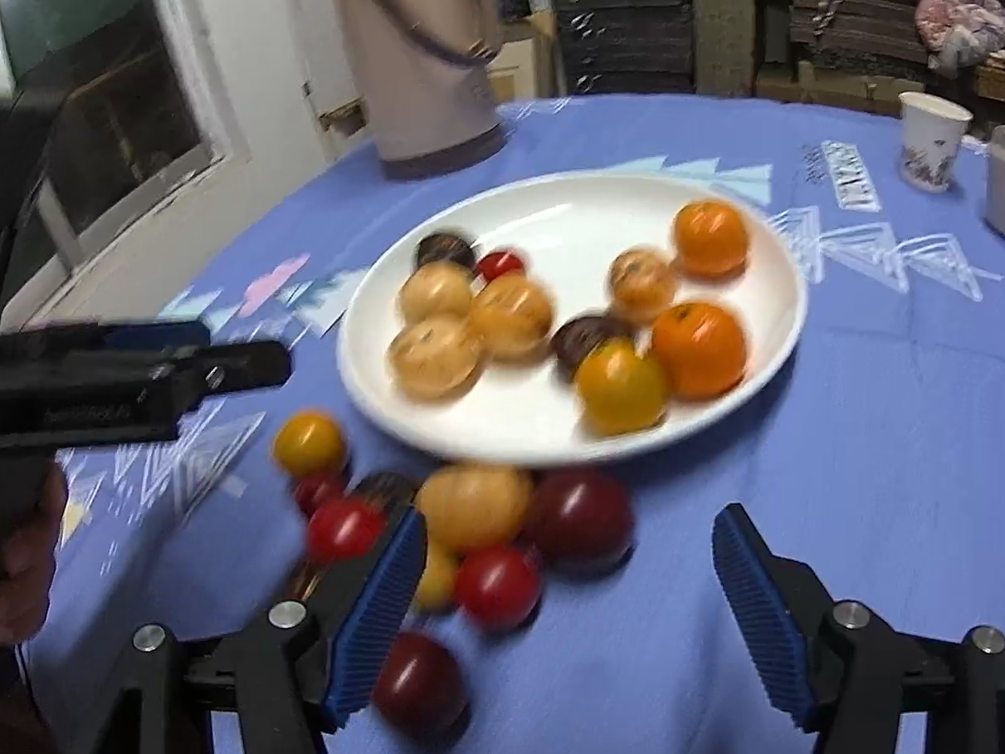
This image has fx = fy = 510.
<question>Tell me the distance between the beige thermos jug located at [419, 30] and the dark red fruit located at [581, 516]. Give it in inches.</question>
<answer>18.8 in</answer>
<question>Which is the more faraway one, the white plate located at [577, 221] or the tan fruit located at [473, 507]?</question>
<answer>the white plate</answer>
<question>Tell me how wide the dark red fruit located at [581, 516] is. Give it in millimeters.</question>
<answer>38 mm</answer>
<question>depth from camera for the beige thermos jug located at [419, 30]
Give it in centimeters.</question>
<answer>39.7 cm</answer>
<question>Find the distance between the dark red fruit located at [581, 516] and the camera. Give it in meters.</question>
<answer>0.170 m</answer>
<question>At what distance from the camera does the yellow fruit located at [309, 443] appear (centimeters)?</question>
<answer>21.6 cm</answer>
